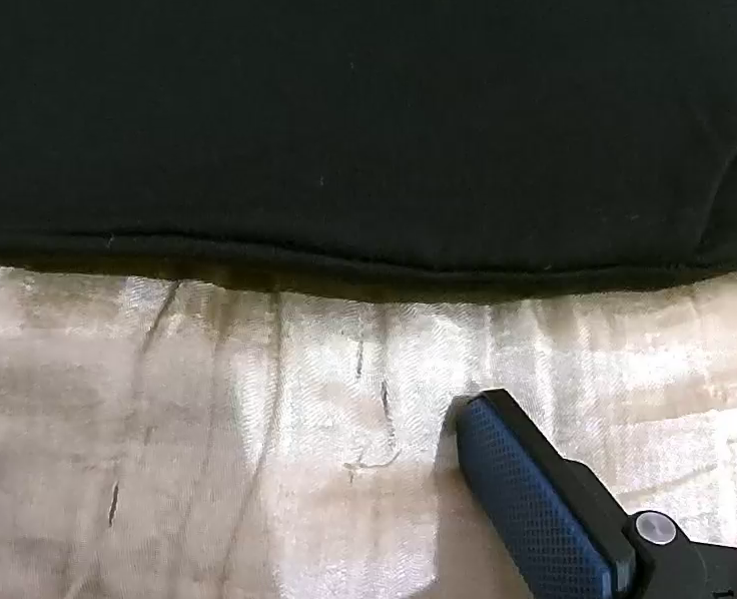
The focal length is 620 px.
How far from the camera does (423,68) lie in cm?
15.0

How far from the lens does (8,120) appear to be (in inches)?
4.93

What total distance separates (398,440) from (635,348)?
0.175 ft

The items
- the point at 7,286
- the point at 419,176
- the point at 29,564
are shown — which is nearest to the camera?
the point at 29,564

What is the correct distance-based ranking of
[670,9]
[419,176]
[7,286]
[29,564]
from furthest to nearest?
[670,9] > [419,176] > [7,286] > [29,564]

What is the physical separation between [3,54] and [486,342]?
5.68 inches

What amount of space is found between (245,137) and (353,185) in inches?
1.08

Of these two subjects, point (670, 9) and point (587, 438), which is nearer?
point (587, 438)

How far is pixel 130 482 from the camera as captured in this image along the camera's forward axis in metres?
0.095

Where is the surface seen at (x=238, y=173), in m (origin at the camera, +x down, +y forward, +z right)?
(-0.026, 0.124, -0.027)

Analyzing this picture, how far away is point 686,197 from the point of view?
5.32 inches

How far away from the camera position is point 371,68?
148 mm

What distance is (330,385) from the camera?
0.366 ft

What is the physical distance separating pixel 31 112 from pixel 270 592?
0.395 feet

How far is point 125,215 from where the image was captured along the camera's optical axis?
0.116 metres

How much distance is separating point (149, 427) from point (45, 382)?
0.85 inches

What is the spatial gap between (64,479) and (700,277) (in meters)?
0.138

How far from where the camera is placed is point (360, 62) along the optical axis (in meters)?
0.149

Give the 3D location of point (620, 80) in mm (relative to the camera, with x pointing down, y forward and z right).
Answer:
(-57, 156, 75)

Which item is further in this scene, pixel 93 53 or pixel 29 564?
pixel 93 53

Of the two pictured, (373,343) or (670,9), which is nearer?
(373,343)

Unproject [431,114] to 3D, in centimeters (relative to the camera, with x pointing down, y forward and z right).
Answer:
(-4.3, 14.1, 1.6)

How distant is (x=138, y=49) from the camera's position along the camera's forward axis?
0.472ft
